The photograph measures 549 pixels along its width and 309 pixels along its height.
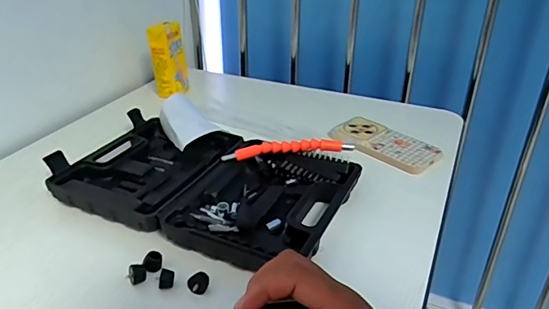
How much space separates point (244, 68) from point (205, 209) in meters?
0.640

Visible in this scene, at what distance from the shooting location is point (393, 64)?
1058 millimetres

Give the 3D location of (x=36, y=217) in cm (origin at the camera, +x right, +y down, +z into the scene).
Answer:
(-28.8, 7.6, 54.5)

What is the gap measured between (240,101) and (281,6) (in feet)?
0.763

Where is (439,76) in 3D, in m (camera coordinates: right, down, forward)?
(0.423, -0.201, 1.153)

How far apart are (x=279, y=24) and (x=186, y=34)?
8.72 inches

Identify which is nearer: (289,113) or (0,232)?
(0,232)

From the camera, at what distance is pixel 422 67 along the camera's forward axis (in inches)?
45.02

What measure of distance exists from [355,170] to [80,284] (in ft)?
1.106

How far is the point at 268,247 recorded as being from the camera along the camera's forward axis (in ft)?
1.515

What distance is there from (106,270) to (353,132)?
0.411m

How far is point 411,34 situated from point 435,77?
196mm

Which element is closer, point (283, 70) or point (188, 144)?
point (188, 144)

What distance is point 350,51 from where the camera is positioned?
97.8 centimetres

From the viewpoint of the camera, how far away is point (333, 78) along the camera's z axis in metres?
1.003

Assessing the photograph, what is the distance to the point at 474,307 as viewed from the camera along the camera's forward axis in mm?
1178

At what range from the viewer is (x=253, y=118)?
1.080 meters

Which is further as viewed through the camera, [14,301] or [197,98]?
[197,98]

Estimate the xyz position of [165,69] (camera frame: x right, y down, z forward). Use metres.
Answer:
(-0.201, -0.156, 0.829)

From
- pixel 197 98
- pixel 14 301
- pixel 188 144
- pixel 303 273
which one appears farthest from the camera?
pixel 197 98

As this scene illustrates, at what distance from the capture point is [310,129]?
103.2cm

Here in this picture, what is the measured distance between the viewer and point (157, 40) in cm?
80.3

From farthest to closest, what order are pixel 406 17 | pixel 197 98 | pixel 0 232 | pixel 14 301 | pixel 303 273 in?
pixel 197 98, pixel 406 17, pixel 0 232, pixel 14 301, pixel 303 273
